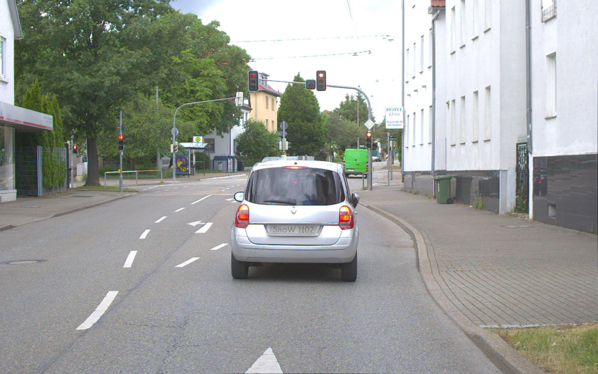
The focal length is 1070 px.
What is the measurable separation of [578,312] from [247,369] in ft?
14.3

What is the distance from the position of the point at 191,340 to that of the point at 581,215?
559 inches

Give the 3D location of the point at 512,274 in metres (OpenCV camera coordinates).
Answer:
(2.98, 1.25, 14.79)

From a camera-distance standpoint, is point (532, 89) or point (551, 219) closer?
point (551, 219)

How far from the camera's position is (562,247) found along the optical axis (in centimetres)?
1815

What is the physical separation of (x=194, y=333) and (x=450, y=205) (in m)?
24.9

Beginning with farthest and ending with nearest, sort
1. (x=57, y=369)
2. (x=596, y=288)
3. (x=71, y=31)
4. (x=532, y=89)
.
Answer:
(x=71, y=31), (x=532, y=89), (x=596, y=288), (x=57, y=369)

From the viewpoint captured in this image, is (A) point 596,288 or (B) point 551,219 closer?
(A) point 596,288

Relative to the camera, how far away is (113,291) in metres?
12.9

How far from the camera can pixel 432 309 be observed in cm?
1157

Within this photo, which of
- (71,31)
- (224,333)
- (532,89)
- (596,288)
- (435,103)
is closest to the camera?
(224,333)

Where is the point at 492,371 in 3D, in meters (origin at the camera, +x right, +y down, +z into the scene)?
(1.49, 1.43, 8.15)

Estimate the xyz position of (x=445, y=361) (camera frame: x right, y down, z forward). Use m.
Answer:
(1.18, 1.41, 8.51)

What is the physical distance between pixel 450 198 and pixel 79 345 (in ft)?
88.6

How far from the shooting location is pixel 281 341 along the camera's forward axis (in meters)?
9.40

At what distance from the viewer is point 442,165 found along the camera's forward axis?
40.0 meters

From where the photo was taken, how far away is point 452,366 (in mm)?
8242

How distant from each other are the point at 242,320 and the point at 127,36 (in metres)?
48.7

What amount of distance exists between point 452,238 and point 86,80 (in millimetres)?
36929

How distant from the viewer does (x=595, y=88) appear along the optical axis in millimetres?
20662

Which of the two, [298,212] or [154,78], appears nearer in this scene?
[298,212]

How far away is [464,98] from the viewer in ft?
115

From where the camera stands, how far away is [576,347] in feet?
28.1
